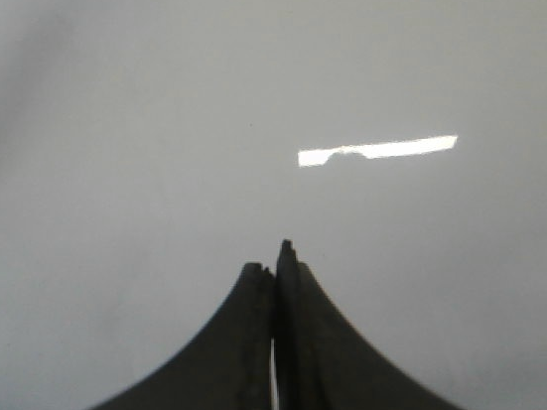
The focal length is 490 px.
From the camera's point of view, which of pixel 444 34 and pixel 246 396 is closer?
pixel 246 396

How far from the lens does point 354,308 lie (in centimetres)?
40.9

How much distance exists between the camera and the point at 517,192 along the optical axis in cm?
40.5

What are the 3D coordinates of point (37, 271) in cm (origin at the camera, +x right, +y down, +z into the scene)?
(-19.5, 5.5, 40.9)

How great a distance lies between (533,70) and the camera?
40.6 centimetres

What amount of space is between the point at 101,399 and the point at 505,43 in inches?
17.66

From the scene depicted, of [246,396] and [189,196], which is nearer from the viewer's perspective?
[246,396]

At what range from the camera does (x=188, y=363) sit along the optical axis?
76 millimetres

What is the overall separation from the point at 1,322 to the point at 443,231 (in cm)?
37.2

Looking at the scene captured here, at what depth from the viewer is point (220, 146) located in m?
0.410

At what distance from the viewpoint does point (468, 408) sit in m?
0.409

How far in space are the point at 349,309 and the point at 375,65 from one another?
20.7 cm

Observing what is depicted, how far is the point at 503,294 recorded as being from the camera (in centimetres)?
40.6

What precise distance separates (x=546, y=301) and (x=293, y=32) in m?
0.307

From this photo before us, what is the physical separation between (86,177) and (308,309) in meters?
0.354

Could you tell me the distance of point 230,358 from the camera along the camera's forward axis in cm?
7.9

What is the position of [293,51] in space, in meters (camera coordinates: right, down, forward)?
(0.017, -0.131, 0.410)

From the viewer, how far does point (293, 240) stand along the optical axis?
409 millimetres

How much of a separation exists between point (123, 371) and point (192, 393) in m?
0.379

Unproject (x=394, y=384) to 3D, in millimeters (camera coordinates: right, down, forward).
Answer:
(17, 26, 71)

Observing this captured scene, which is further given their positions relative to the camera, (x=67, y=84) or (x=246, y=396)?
(x=67, y=84)
